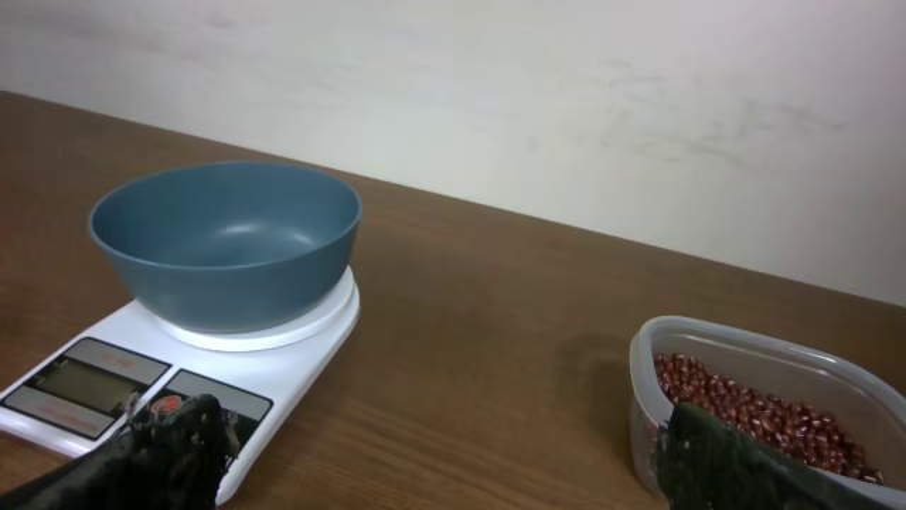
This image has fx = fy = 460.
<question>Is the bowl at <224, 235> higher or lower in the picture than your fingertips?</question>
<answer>In the picture, the bowl at <224, 235> appears higher than the fingertips.</answer>
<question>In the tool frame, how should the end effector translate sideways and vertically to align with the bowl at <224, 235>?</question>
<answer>To line the gripper up with the bowl at <224, 235> in its own frame, it should move 18.9 centimetres left and 7.3 centimetres down.</answer>
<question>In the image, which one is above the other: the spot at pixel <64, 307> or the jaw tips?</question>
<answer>The spot at pixel <64, 307> appears above the jaw tips in the image.</answer>
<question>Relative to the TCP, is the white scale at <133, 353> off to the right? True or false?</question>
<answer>False.</answer>
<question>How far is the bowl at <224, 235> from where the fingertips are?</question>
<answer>Measured from the fingertips, the bowl at <224, 235> is 34.5 centimetres away.</answer>
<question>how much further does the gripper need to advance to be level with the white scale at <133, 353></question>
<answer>The approach depth from the fingertips to the white scale at <133, 353> is about 16.7 centimetres.</answer>
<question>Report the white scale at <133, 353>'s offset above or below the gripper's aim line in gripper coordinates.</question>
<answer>The gripper's vertical error to the white scale at <133, 353>, expressed in its own frame, is 10.9 centimetres down.</answer>
